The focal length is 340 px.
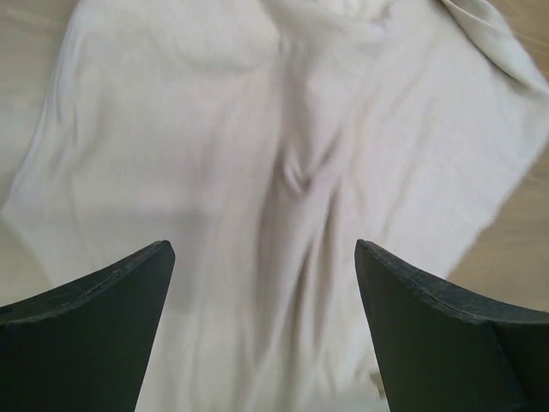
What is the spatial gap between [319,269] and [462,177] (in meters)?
0.191

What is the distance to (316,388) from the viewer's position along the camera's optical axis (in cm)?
31.8

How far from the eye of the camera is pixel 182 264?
0.247m

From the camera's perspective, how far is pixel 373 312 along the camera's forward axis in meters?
0.126

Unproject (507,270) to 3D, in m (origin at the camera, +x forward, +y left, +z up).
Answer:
(0.413, -0.287, -0.075)

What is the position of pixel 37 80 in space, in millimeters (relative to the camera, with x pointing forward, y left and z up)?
(195, 141, 77)

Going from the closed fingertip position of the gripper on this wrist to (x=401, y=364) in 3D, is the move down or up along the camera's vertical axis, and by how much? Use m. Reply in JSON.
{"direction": "down", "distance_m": 0.029}

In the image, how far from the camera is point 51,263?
21.3 cm

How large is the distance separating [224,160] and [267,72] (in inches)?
2.90

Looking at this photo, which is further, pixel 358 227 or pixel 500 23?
pixel 500 23

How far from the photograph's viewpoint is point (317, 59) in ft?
0.869

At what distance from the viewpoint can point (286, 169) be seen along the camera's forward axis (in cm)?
26.9

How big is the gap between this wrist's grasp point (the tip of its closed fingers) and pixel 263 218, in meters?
0.118

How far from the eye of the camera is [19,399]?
0.066 m

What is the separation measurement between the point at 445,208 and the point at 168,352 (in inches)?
11.72

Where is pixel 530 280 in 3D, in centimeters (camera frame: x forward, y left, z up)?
(43.7, -33.4, -9.1)

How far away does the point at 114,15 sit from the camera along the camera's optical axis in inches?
8.07

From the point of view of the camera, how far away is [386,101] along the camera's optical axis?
0.298 meters

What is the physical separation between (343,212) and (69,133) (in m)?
0.215

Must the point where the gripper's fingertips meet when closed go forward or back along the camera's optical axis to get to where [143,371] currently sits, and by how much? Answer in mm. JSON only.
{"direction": "back", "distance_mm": 30}

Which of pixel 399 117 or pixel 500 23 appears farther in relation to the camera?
pixel 500 23

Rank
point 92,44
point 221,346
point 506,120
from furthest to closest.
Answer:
point 506,120 → point 221,346 → point 92,44

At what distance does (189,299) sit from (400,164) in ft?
0.729

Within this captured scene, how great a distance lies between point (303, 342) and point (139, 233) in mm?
173

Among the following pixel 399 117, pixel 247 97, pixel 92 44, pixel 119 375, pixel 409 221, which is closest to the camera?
pixel 119 375

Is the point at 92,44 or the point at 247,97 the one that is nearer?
the point at 92,44

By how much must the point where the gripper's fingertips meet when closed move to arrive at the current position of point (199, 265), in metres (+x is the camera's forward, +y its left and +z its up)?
(0.103, 0.052, -0.025)
